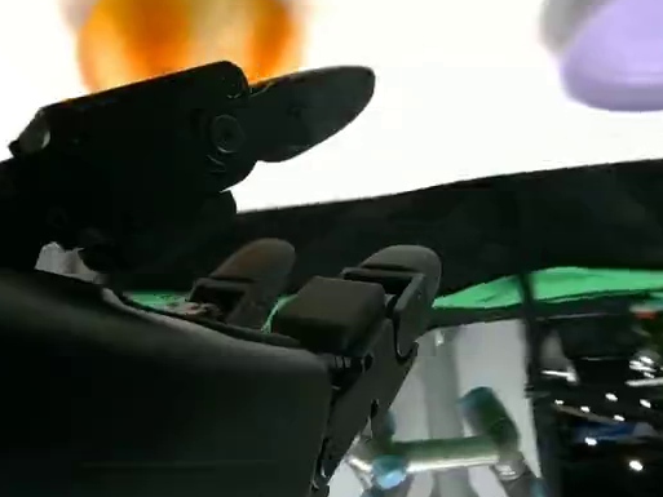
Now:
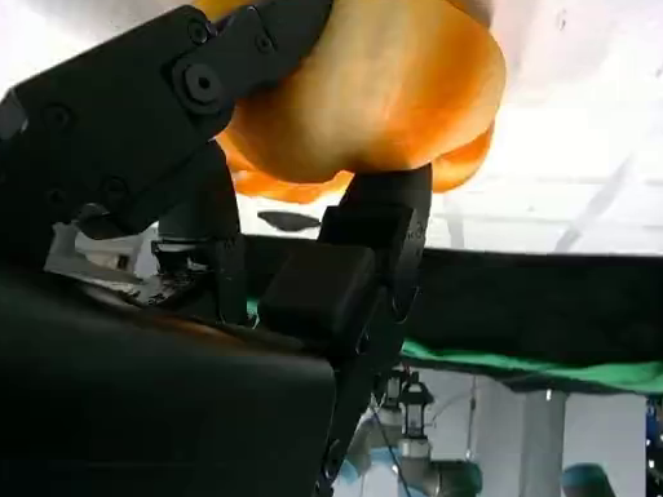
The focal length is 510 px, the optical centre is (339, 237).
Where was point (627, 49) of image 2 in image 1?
[414, 12]
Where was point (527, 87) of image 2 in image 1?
[361, 44]
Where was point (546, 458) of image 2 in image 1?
[444, 391]
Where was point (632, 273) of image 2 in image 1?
[479, 207]
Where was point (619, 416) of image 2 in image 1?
[496, 342]
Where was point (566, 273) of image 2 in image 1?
[429, 216]
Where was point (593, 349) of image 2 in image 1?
[459, 274]
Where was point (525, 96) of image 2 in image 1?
[360, 51]
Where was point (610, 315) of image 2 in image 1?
[468, 245]
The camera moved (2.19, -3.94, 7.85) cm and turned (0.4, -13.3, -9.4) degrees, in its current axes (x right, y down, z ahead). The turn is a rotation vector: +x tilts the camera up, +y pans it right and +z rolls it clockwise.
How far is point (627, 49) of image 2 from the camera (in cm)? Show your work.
In image 1: (414, 12)
Lens distortion: small
Without the rotation = (414, 12) rotated by (-0.4, 13.3, 9.4) degrees = (580, 26)
Parallax in x = 580 - 627 = -47 px
Pixels from centre = 580 - 339 = 241 px
Depth = (focal length · move right - pixels from centre · move ahead) / parallax = (510 · 2.19 - 241 · 7.85) / (-47) = (1116.9 - 1891.85) / (-47) = -774.95 / (-47) = 16.5 cm
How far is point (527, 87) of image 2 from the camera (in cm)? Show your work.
In image 1: (361, 44)
Lens distortion: small
Without the rotation = (361, 44) rotated by (-0.4, 13.3, 9.4) degrees = (515, 56)
Parallax in y = 56 - 87 = -31 px
Pixels from centre = 56 - 237 = -181 px
Depth = (focal length · move down - pixels from centre · move ahead) / parallax = (510 · (-3.94) - (-181) · 7.85) / (-31) = (-2009.4 - (-1420.85)) / (-31) = -588.55 / (-31) = 19.0 cm
